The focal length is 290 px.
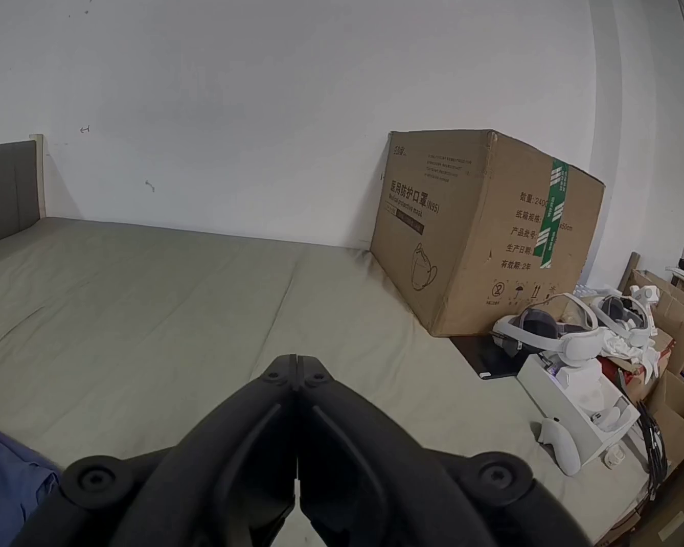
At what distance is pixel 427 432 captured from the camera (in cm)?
42.7

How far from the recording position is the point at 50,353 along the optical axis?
1.056 feet

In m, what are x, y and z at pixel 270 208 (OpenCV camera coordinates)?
(-0.277, -0.252, 1.082)

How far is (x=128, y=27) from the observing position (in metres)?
0.617

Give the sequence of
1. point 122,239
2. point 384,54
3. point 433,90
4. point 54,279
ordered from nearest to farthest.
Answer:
point 54,279
point 122,239
point 384,54
point 433,90

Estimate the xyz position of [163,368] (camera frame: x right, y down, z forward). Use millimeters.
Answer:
(-290, 170, 412)

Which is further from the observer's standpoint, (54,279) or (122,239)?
(122,239)

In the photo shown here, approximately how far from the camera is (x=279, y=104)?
0.920m

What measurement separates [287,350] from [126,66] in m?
1.177

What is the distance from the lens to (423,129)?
1.071 meters

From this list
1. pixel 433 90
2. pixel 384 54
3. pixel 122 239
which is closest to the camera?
pixel 122 239

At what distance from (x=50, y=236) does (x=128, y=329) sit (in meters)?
0.702

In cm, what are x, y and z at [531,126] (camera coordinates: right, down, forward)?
(98.8, -68.1, 115.0)

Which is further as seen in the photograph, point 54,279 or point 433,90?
point 433,90

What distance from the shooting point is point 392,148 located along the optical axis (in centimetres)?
104.9

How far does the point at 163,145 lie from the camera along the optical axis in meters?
0.881

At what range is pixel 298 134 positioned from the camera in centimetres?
98.6

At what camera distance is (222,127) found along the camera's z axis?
2.979 feet

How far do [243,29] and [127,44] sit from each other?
481mm

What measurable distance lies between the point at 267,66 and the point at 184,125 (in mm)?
384

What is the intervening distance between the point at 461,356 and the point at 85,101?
155.9cm

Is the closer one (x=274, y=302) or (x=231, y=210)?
(x=274, y=302)

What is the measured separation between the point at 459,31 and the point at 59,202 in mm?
1941
